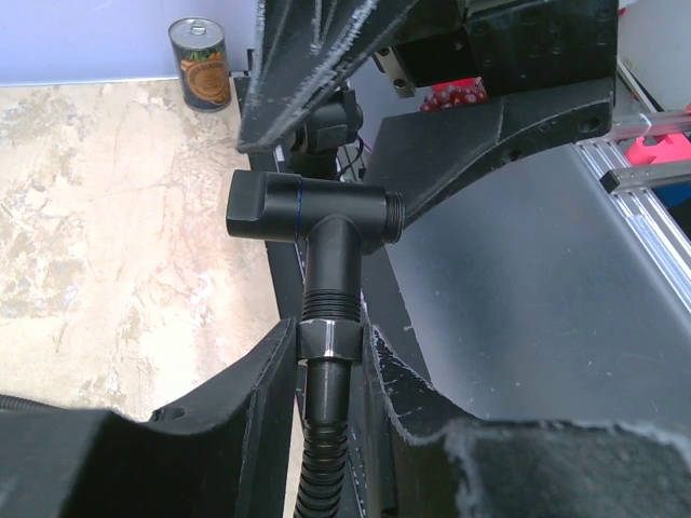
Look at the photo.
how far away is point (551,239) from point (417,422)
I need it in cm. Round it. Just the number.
61
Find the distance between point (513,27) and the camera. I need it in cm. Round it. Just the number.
15
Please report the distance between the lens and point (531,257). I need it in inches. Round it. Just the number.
23
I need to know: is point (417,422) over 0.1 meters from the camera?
no
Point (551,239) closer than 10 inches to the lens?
no
